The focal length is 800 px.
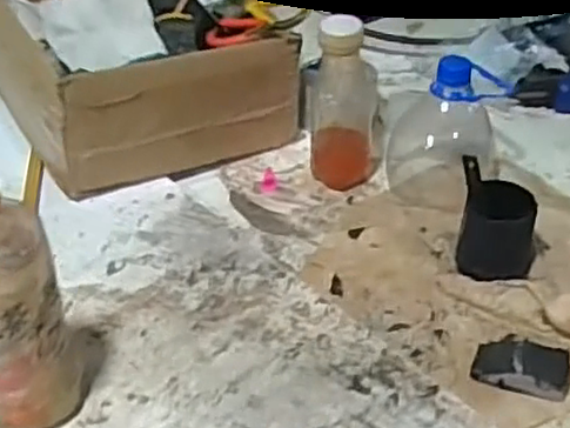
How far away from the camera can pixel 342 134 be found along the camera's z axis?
0.77 metres

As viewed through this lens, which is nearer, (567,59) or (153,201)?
(153,201)

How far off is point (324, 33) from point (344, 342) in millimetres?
274

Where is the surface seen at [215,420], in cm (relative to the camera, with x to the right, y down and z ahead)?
(-4.8, 14.4, 55.5)

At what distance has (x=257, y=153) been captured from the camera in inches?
32.66

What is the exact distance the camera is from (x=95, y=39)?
2.469 feet

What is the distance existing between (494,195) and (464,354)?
0.458ft

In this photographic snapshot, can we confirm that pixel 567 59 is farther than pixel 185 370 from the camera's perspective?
Yes

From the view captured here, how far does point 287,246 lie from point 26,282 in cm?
29.5

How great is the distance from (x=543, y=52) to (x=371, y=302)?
19.12 inches

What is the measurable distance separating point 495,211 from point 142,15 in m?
0.38

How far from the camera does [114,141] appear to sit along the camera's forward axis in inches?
28.56

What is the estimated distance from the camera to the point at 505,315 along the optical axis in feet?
2.07

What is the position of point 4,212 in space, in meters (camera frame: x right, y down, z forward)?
(-0.161, -0.001, 0.460)

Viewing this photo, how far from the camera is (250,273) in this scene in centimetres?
67.3

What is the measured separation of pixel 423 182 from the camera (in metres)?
0.78

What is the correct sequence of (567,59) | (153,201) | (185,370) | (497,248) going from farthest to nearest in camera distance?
(567,59) > (153,201) > (497,248) > (185,370)

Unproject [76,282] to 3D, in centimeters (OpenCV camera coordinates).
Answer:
(-17.3, 5.7, 66.5)

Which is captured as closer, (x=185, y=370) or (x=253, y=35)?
(x=185, y=370)

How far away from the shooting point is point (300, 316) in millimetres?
630

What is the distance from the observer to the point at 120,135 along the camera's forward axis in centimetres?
72.6

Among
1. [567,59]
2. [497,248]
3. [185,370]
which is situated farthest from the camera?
[567,59]

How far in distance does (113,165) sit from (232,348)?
0.761 feet
